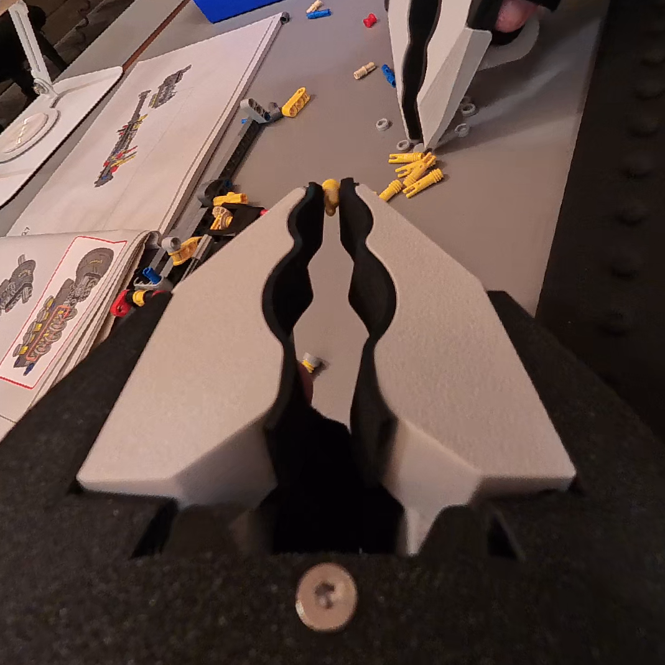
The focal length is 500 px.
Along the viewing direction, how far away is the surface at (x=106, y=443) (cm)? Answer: 7.2 cm
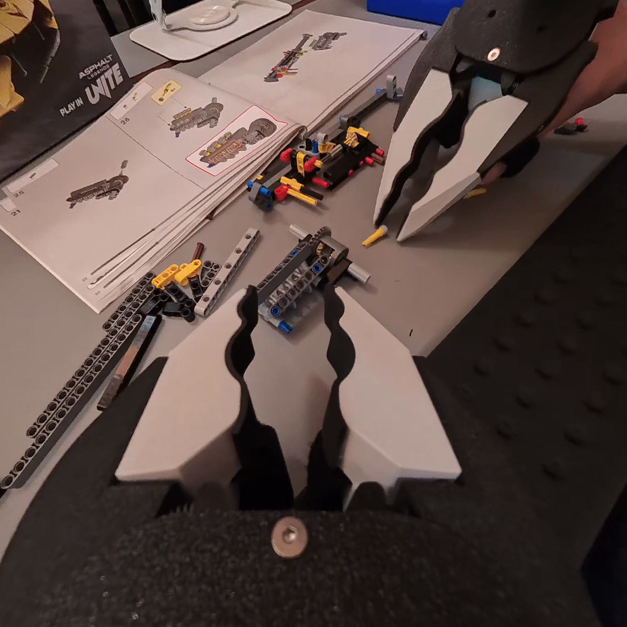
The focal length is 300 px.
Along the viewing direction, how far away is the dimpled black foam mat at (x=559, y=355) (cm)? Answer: 17.4 cm
